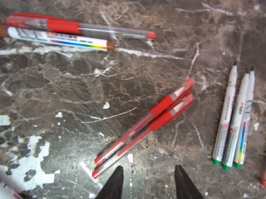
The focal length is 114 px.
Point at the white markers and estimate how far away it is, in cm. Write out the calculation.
Position in the image: (236, 119)
Endpoints: (225, 170), (247, 72)
Size in the image = √((247 - 225)² + (170 - 72)²) = 100 px
Actual size ≈ 12.9 cm
Depth = focal length × actual size / size in the image = 114 × 12.9 / 100 = 14.7 cm
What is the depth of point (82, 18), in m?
0.129
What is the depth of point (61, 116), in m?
0.130
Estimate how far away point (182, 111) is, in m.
0.144
